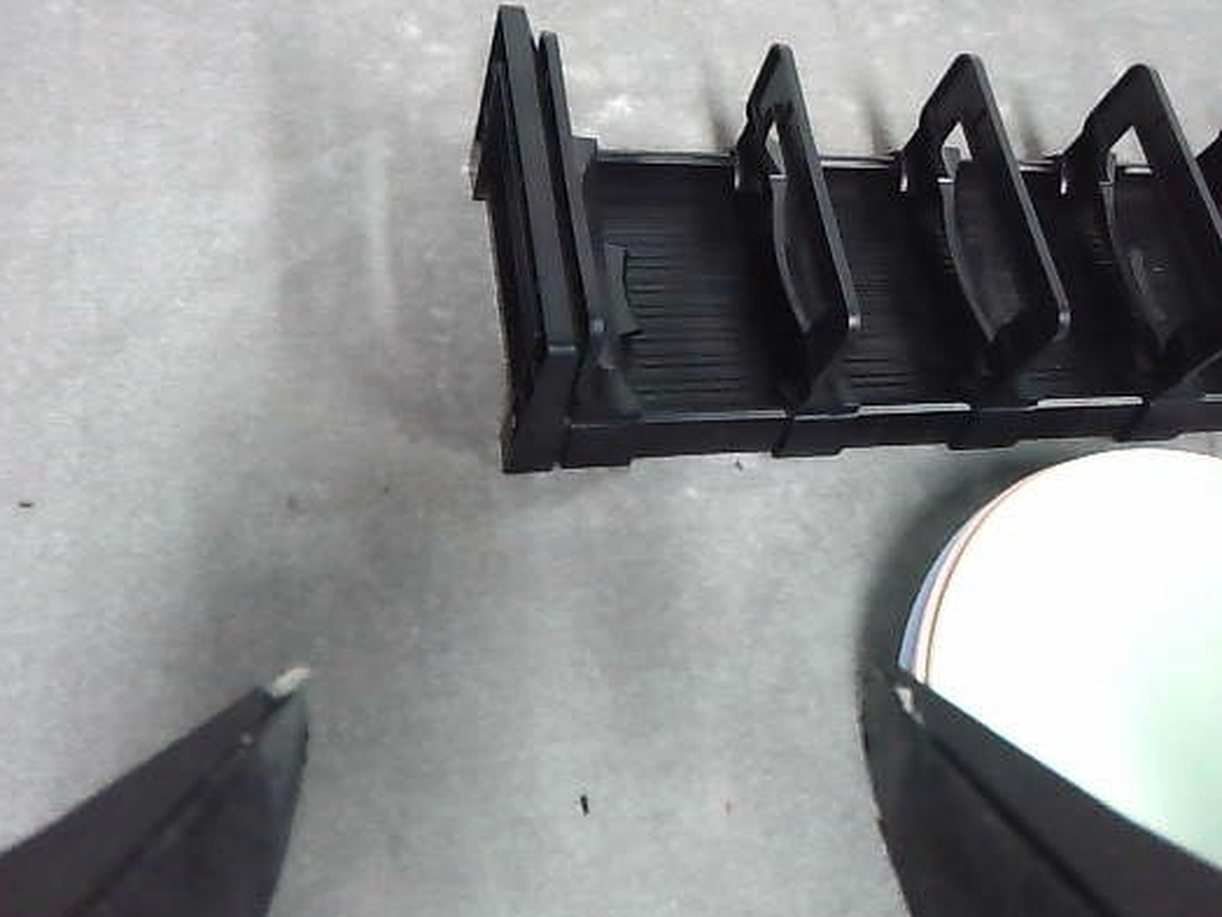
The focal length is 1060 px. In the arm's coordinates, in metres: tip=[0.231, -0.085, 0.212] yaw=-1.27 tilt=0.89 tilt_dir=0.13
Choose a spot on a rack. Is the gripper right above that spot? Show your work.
Rack: at (689, 304)
Where the gripper would land: (454, 894)
Error right in the image ≈ 0.070 m
Error up in the image ≈ 0.193 m
Image right, in the arm's axes = (cos(yaw), sin(yaw)) = (cos(-1.27), sin(-1.27)) = (0.296, -0.955)
Image up, in the arm's axes = (-sin(yaw), cos(yaw)) = (0.955, 0.296)
Move = error right * image right + error up * image up = 0.070 * (0.296, -0.955) + 0.193 * (0.955, 0.296) = (0.205, -0.010) m
Target = tip + move = (0.231, -0.085) + (0.205, -0.010) = (0.436, -0.095) m
Distance to move = sqrt(0.205^2 + (-0.010)^2) = 0.205 m
Lined up (within 0.02 m)? 0.205 >= 0.02, so no
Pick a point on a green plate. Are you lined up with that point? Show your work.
Green plate: at (1132, 654)
Where the gripper would land: (454, 894)
Error right in the image ≈ 0.222 m
Error up in the image ≈ 0.078 m
Image right, in the arm's axes = (cos(yaw), sin(yaw)) = (cos(-1.27), sin(-1.27)) = (0.296, -0.955)
Image up, in the arm's axes = (-sin(yaw), cos(yaw)) = (0.955, 0.296)
Move = error right * image right + error up * image up = 0.222 * (0.296, -0.955) + 0.078 * (0.955, 0.296) = (0.140, -0.189) m
Target = tip + move = (0.231, -0.085) + (0.140, -0.189) = (0.371, -0.274) m
Distance to move = sqrt(0.140^2 + (-0.189)^2) = 0.235 m
Lined up (within 0.02 m)? 0.235 >= 0.02, so no
